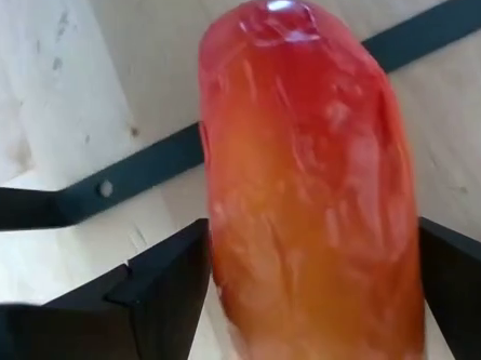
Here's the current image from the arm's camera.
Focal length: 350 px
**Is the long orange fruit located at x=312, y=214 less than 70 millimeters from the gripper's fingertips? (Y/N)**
Y

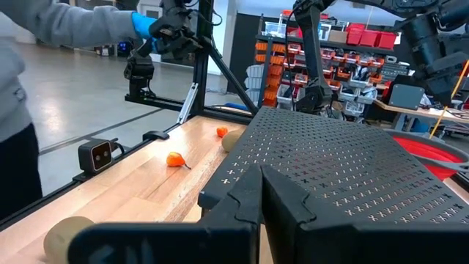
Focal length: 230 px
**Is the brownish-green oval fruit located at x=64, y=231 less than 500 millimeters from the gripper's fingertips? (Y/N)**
Y

